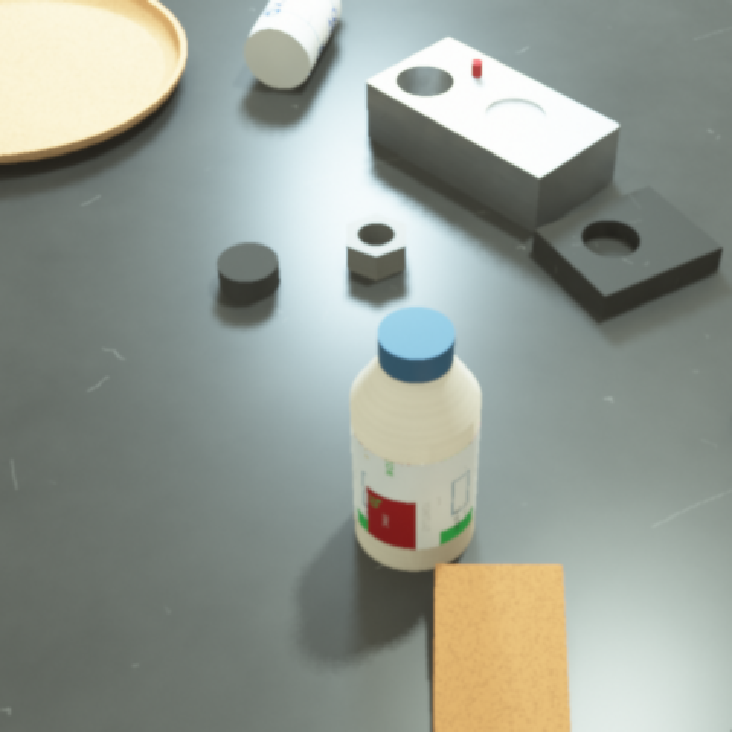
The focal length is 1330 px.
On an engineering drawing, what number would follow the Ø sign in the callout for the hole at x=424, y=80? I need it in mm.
36 mm.
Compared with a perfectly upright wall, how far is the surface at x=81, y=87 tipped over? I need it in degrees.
90 degrees.
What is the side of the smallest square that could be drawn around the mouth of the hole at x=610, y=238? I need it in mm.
32 mm.
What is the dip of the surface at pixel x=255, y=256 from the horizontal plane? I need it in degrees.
0 degrees.
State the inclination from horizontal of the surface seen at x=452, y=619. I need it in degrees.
12 degrees.
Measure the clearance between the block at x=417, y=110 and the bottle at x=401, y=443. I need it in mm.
190 mm.
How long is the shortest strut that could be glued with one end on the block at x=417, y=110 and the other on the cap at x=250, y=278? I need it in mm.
122 mm.
